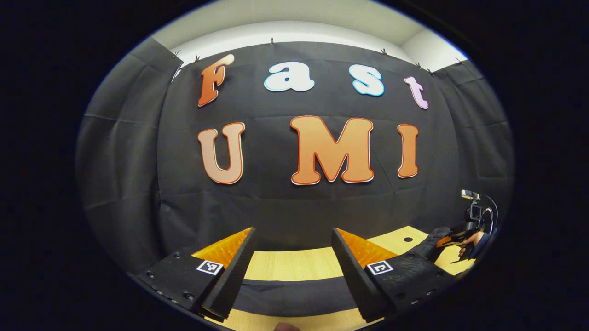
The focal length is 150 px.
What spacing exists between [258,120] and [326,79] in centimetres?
41.2

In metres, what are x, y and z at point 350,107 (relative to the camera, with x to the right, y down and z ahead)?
(0.267, -0.329, 0.610)

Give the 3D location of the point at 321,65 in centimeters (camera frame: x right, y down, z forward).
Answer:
(14.6, -62.3, 58.6)

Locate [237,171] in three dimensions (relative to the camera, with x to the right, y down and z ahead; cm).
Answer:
(-26.3, 1.3, 65.0)

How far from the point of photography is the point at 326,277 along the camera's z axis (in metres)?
0.421

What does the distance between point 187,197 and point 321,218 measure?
0.716m

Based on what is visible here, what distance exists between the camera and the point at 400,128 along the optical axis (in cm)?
60.8

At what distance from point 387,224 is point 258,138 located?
867 millimetres

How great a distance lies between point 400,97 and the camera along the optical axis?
1.961ft

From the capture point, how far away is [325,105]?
612 mm

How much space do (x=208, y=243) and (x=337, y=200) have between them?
0.756 metres

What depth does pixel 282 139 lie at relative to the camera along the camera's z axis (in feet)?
2.053

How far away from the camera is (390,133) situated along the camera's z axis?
0.618m

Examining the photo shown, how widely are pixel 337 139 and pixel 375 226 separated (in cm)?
57.5

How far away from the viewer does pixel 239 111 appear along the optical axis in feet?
2.060

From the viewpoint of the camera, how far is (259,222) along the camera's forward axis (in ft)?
2.100

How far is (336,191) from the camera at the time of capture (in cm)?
63.6

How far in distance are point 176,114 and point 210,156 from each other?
39.4 centimetres
